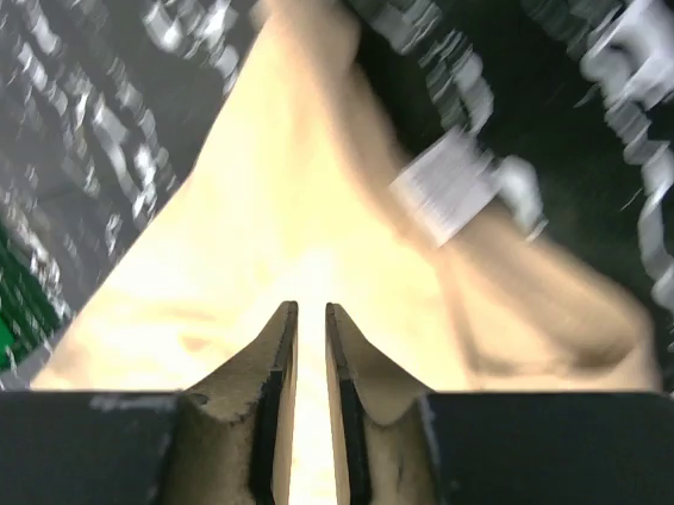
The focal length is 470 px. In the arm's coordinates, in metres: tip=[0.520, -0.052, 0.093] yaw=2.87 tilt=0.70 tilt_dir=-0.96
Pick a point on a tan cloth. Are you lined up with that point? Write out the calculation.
Tan cloth: pixel (285, 212)
Spot straight below the gripper: (403, 235)
Gap right in the image: about -0.068 m
Gap up in the image: about -0.004 m
Image right, in the arm's axes = (cos(yaw), sin(yaw)) = (cos(2.87), sin(2.87)) = (-0.963, 0.268)
Image up, in the arm's axes = (-sin(yaw), cos(yaw)) = (-0.268, -0.963)
Move = gap right * image right + gap up * image up = -0.068 * (-0.963, 0.268) + (-0.004) * (-0.268, -0.963) = (0.067, -0.014) m
Goal = tip + move = (0.520, -0.052) + (0.067, -0.014) = (0.587, -0.066) m
Length of the move = sqrt(0.067^2 + (-0.014)^2) = 0.068 m
Lined up (within 0.02 m)? 0.068 >= 0.02, so no
